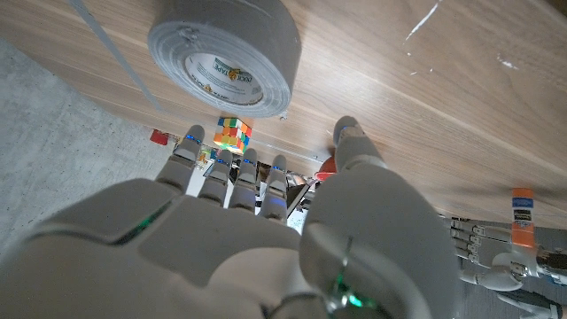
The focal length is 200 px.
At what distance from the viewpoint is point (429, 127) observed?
27.6 centimetres

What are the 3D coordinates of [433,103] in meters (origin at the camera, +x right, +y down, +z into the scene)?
(0.179, -0.065, 0.228)

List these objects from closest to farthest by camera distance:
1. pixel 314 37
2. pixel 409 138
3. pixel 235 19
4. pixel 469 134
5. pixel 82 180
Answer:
pixel 235 19
pixel 314 37
pixel 469 134
pixel 409 138
pixel 82 180

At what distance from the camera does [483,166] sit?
1.146ft

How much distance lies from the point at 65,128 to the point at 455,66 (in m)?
0.81

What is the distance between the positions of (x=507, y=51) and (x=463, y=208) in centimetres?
76.0

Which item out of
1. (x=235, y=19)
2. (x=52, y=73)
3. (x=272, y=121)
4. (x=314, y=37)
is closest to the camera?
(x=235, y=19)

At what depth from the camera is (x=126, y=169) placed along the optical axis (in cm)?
90.9

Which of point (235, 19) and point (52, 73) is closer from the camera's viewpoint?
point (235, 19)

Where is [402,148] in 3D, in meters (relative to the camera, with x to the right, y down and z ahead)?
(0.225, -0.027, 0.360)

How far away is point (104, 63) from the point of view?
1.106ft

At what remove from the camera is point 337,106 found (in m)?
0.28

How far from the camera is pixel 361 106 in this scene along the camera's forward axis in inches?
10.60

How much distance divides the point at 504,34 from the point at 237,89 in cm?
23.6

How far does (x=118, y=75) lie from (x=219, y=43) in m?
0.35

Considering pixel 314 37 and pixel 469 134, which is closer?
pixel 314 37

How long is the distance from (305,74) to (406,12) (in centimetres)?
11.1

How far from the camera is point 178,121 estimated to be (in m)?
0.56

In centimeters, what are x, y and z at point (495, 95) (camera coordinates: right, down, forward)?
(21.5, -6.3, 19.5)

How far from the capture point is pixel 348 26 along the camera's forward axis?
16.6 cm

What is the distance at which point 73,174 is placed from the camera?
602mm

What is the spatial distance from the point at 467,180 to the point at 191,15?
57.0 cm

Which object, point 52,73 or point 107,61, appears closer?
point 107,61
